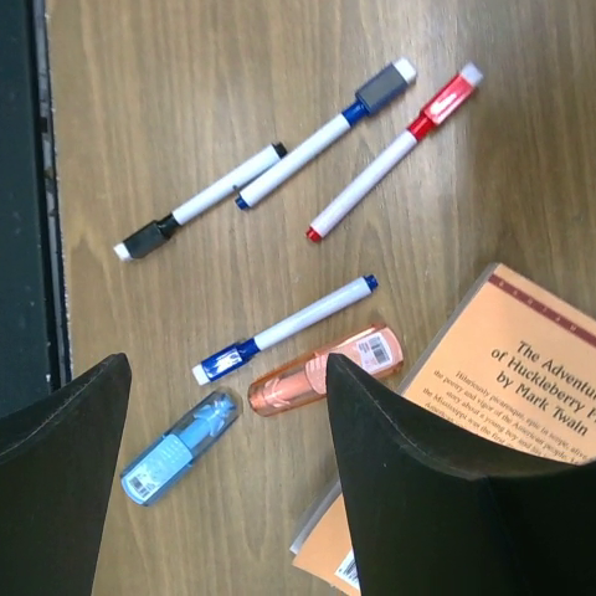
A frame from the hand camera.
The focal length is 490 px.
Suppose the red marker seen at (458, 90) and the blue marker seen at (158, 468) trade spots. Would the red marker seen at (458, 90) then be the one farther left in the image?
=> Yes.
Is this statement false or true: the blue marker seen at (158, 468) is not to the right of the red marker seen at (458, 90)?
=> True.
